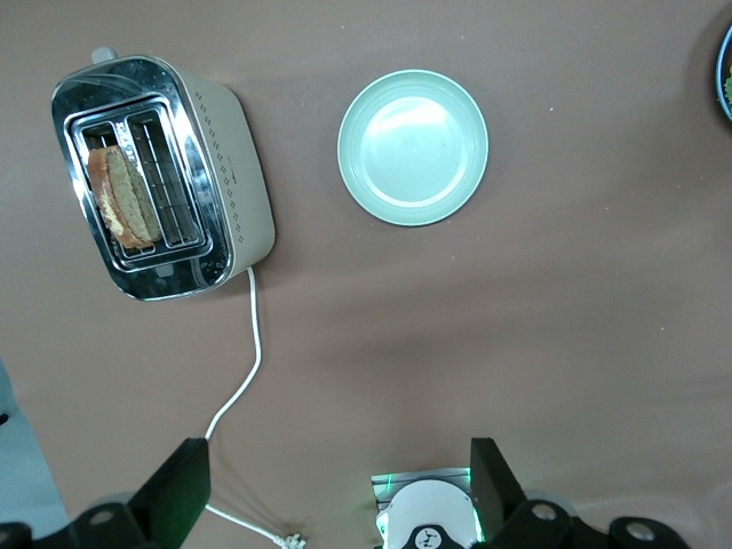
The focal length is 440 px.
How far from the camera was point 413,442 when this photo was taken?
28.39 inches

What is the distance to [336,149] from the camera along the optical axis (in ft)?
2.014

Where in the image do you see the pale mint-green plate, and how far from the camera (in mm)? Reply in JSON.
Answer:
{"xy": [412, 148], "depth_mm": 598}

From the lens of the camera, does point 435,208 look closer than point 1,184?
Yes

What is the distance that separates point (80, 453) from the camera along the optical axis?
2.570 feet

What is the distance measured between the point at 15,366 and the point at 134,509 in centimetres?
84.1

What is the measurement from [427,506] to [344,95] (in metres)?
0.618

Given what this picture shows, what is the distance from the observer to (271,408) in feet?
2.386

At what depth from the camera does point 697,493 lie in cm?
70.2

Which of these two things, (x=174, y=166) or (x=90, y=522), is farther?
(x=174, y=166)

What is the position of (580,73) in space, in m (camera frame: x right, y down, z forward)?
(0.271, -0.265, 0.565)

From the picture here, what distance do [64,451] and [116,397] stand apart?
0.528 ft

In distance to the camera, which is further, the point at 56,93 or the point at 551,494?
the point at 551,494

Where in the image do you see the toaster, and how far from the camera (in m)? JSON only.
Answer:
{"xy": [161, 176], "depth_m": 0.476}

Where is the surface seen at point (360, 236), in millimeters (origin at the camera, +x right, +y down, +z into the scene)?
(-13, -63, 642)

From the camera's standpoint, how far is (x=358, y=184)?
609mm

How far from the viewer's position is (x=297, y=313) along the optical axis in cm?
68.0

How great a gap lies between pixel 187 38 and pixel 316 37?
17.7 cm

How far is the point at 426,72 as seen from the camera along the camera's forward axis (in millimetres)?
559
